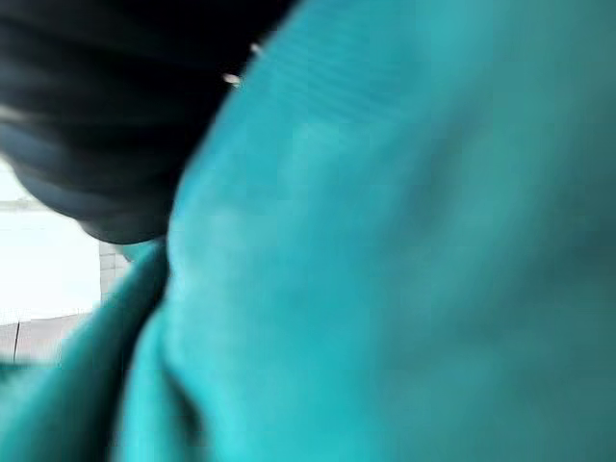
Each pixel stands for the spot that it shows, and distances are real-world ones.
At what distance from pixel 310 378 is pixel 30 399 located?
41mm

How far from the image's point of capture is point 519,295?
1.84 inches

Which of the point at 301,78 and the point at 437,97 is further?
the point at 301,78

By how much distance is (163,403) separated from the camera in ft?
0.193

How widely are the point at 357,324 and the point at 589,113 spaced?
0.212 ft

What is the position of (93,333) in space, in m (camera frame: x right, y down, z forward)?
(-0.042, 0.019, 0.065)

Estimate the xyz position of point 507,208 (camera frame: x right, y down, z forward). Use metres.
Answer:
(0.034, -0.006, 0.048)

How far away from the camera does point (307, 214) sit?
71 millimetres

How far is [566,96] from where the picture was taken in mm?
66

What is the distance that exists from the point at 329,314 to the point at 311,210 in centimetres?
2.4

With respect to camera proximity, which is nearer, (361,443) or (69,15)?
(361,443)

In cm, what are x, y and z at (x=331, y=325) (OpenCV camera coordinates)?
(0.8, 1.7, 6.2)

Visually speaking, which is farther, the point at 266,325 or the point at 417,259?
the point at 266,325

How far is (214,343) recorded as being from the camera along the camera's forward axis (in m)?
0.065

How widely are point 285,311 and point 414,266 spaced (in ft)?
0.100

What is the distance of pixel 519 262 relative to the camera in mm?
48

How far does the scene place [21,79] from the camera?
8.5cm

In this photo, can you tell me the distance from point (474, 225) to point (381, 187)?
0.053 feet

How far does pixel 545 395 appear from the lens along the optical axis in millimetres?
41

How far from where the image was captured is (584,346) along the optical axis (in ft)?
0.136
